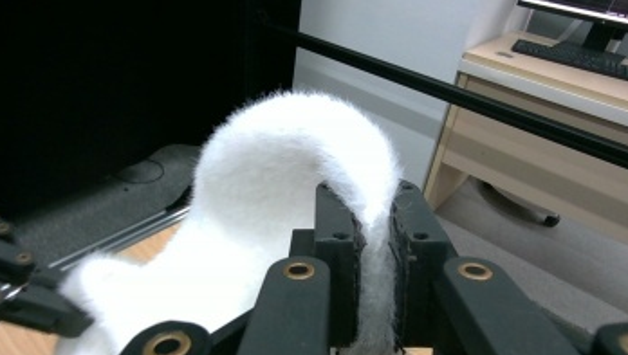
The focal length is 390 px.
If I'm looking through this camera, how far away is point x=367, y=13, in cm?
~135.7 cm
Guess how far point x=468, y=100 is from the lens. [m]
~0.972 m
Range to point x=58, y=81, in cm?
~127.6 cm
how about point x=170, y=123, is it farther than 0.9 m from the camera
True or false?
true
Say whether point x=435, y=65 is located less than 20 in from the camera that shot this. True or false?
false
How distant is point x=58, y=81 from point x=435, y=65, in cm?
~120.8 cm
